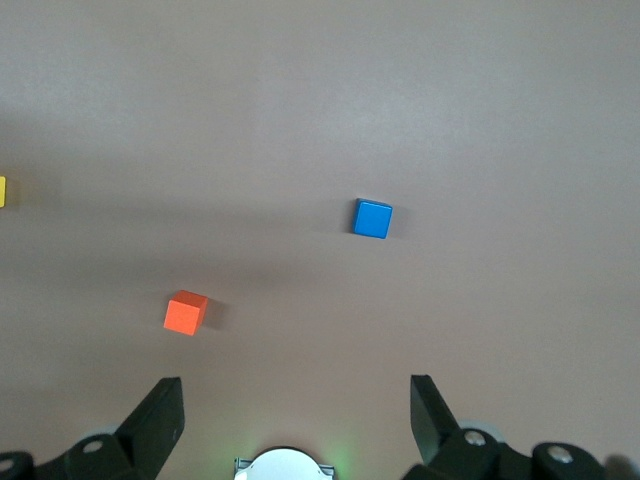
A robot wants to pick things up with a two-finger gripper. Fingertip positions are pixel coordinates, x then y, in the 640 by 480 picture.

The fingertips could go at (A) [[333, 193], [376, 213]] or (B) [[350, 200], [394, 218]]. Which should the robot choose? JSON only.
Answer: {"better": "B", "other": "finger_hits_object"}

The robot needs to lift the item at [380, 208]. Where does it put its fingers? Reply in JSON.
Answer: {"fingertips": [[347, 213], [392, 221]]}

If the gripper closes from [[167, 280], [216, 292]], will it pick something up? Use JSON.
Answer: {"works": false, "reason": "misses"}

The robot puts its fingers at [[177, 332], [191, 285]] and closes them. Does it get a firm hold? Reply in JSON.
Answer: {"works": true}

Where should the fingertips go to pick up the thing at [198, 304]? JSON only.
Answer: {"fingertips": [[166, 303], [211, 315]]}

